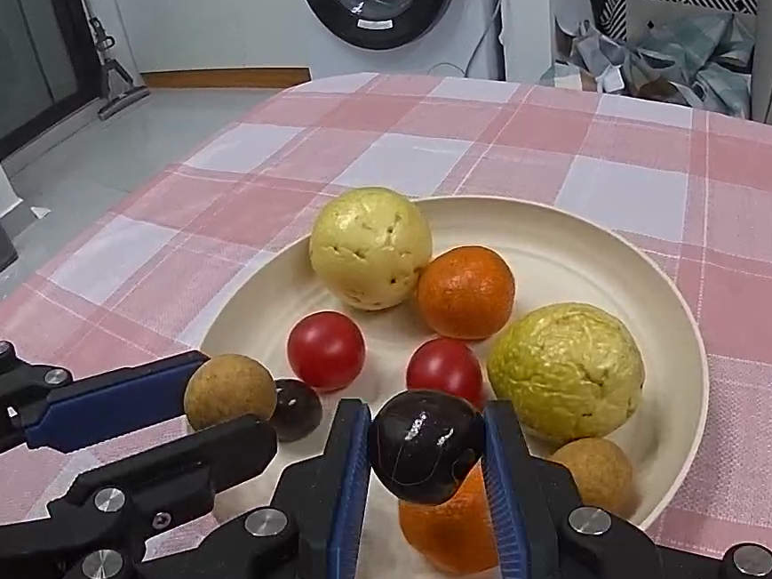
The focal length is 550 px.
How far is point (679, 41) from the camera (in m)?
1.378
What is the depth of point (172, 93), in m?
2.067
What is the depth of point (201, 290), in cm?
28.8
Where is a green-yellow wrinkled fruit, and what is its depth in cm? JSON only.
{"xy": [568, 367], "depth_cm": 15.8}
